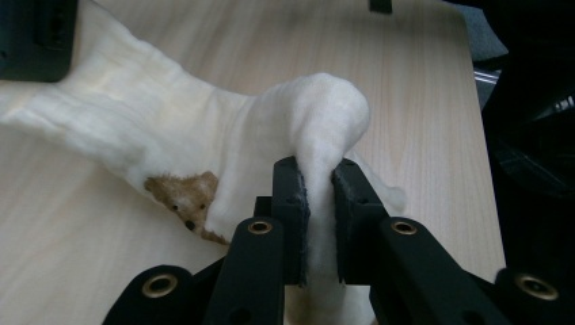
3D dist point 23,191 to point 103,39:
103 mm
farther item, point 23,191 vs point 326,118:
point 23,191
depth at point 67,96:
109 mm
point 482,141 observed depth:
213 mm
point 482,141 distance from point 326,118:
160 mm
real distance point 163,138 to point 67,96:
37 mm
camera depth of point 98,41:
129 mm
